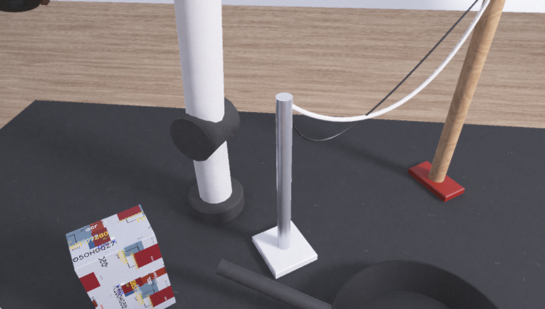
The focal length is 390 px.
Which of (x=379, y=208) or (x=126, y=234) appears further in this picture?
(x=379, y=208)

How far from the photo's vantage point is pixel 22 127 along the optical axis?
963 millimetres

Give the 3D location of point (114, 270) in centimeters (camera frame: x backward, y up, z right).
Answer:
(-48.0, -14.4, -19.7)

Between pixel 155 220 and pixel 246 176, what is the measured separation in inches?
7.92

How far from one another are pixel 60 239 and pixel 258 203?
1.171 ft

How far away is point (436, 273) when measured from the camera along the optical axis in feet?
1.872

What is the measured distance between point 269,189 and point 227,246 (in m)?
0.157

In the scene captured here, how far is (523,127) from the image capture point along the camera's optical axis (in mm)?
926

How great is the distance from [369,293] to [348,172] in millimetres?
289

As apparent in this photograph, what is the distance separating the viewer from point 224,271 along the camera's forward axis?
1.776ft

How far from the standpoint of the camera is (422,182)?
0.771m

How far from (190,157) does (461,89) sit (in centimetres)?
45.8

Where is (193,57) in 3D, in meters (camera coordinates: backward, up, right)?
(-0.517, 0.130, -0.107)

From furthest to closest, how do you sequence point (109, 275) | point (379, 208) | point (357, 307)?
point (379, 208) > point (357, 307) > point (109, 275)

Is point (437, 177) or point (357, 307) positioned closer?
point (357, 307)

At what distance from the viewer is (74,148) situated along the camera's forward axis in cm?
89.1

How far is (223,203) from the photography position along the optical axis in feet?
2.278

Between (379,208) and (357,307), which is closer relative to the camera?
(357,307)

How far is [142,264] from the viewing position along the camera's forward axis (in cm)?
50.1

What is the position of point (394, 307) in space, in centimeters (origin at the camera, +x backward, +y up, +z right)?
(-56.5, -22.4, 17.9)

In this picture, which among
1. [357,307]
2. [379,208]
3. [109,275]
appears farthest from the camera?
[379,208]

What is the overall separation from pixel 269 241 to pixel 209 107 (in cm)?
24.7

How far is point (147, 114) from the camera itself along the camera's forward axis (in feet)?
3.289
